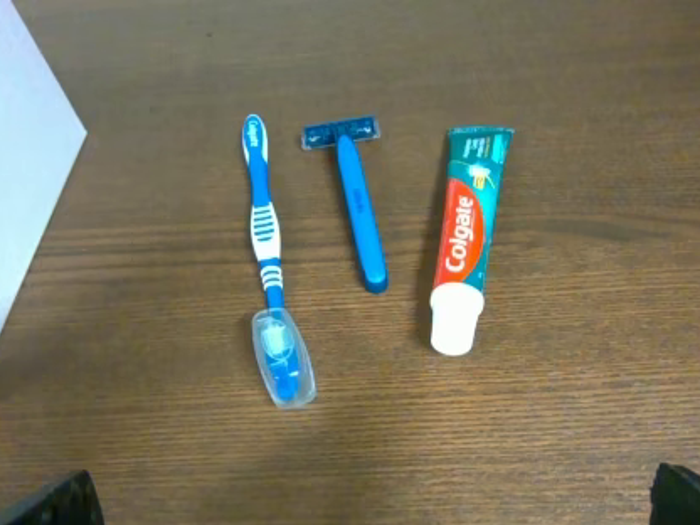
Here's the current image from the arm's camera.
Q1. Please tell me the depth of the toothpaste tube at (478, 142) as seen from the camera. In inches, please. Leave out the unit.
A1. 11.2

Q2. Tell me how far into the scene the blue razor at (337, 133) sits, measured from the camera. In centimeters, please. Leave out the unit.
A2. 30.2

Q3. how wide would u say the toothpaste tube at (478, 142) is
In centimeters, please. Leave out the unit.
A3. 2.1

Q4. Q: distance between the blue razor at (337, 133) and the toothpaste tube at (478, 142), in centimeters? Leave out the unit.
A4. 7.7

